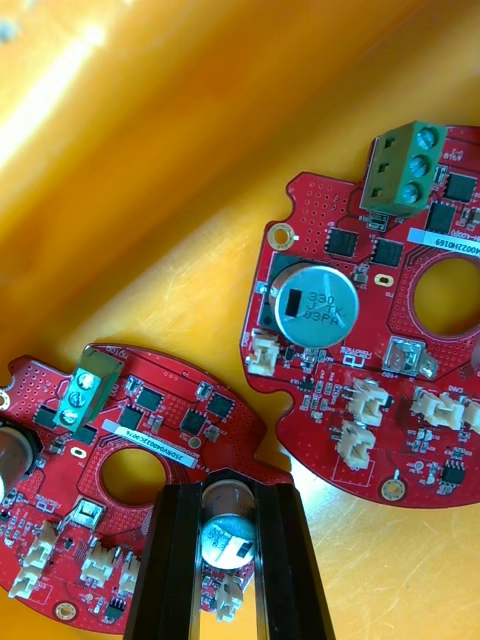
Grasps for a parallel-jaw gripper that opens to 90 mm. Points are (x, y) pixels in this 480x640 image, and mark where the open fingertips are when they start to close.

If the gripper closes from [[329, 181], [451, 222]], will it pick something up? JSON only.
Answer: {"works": true}

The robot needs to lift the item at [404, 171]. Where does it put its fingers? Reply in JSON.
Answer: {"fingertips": [[337, 148], [467, 192]]}

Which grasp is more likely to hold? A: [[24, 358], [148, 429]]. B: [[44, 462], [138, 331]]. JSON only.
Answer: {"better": "A", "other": "blocked"}

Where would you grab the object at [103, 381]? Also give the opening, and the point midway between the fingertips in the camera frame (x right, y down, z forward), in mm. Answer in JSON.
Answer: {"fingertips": [[32, 375], [143, 420]], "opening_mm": 32, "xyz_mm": [-38, 24, 106]}

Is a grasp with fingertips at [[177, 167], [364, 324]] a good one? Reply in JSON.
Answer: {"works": false, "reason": "blocked"}

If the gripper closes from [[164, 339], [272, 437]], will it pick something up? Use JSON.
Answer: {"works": false, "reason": "misses"}

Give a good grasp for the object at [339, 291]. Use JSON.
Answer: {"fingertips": [[237, 395], [394, 184]]}

